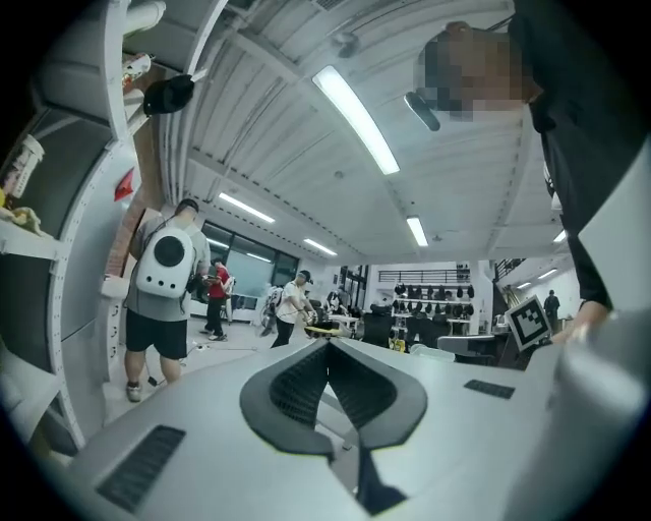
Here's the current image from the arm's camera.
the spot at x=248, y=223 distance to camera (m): 4.115
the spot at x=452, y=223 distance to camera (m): 2.571
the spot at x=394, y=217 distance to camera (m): 2.922
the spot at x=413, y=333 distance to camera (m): 3.079
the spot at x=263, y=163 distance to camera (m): 2.065
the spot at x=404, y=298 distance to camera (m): 3.765
